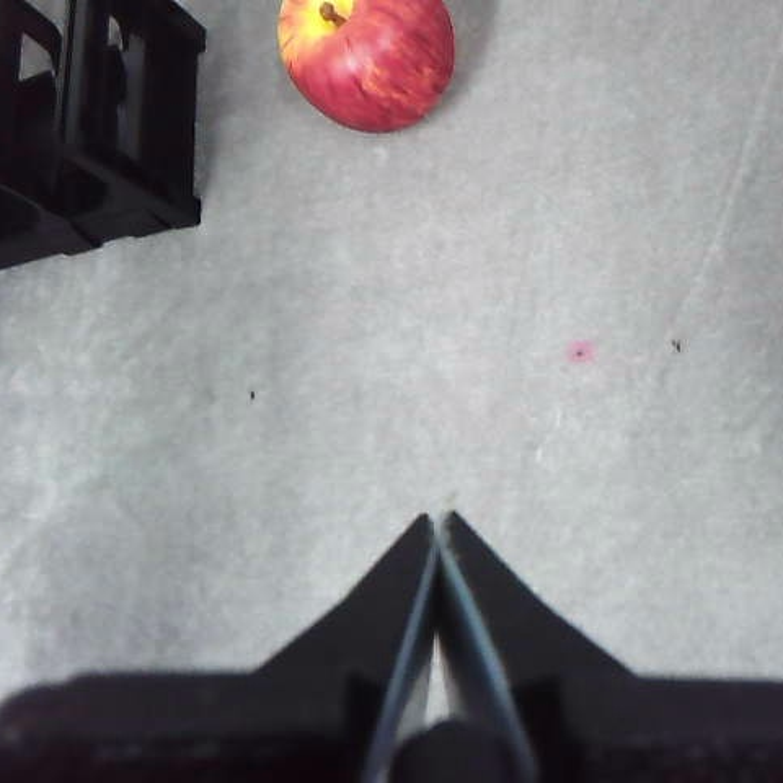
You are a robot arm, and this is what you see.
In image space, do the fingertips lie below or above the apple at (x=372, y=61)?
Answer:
In the 2D image, the fingertips are below the apple at (x=372, y=61).
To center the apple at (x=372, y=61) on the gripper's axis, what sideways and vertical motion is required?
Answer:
It's 0.027 metres left and 0.088 metres up in the gripper's frame.
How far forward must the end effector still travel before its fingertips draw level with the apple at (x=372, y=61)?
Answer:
Roughly 0.210 metres ahead of the tips.
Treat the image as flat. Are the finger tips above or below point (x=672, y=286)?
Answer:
The finger tips appear below point (x=672, y=286) in the image.
